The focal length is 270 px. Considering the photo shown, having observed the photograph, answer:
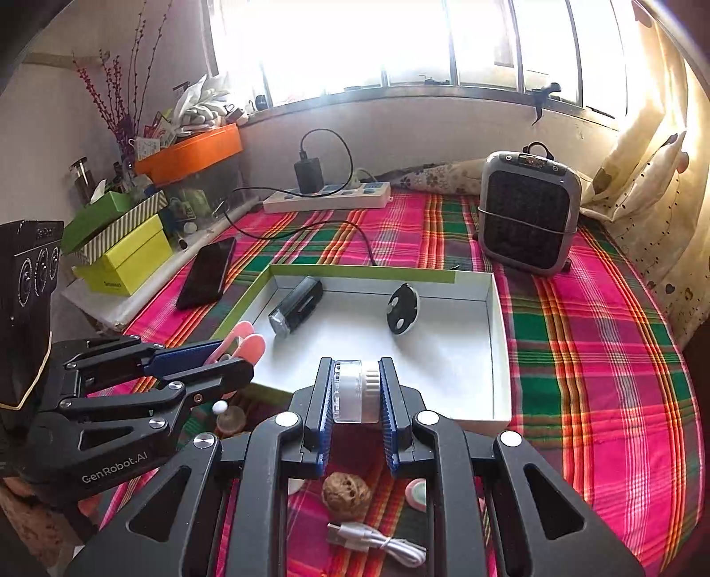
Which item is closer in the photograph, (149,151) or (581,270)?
(581,270)

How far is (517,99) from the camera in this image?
34.6 cm

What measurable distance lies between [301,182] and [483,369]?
18.01 inches

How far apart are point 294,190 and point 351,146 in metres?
0.16

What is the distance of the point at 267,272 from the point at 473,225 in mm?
303

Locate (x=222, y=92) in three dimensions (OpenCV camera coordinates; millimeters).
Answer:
(-290, -454, 427)

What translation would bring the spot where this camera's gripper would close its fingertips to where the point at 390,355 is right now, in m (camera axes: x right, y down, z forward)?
(0.030, 0.012, 0.096)

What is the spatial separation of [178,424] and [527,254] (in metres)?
0.33

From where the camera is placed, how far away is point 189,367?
141 millimetres

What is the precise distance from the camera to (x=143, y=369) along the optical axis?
12.3cm

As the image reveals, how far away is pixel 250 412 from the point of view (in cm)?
20.0

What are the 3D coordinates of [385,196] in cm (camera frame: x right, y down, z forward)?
(5.9, -18.0, 46.2)

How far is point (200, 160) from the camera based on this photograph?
1.483ft

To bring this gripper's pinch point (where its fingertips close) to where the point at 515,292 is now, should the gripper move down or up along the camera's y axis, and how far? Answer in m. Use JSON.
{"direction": "up", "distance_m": 0.042}

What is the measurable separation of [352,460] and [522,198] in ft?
0.94

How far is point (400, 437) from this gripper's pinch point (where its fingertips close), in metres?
0.06

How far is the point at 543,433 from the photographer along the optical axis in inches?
5.71

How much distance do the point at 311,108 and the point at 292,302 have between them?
1.577 ft

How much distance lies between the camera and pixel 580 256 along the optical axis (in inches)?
11.36

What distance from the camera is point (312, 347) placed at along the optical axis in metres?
0.24

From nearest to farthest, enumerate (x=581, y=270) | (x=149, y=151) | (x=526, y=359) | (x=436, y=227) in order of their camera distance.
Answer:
(x=526, y=359), (x=581, y=270), (x=436, y=227), (x=149, y=151)

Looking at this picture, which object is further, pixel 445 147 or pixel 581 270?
pixel 445 147

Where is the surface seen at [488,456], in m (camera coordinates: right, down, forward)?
(0.039, 0.046, 0.062)

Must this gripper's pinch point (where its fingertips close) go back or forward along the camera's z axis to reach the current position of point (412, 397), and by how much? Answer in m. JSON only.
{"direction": "back", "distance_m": 0.037}

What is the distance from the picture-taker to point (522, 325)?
22.4 centimetres

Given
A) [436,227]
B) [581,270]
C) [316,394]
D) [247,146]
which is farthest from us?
[247,146]

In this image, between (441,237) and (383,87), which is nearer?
(441,237)
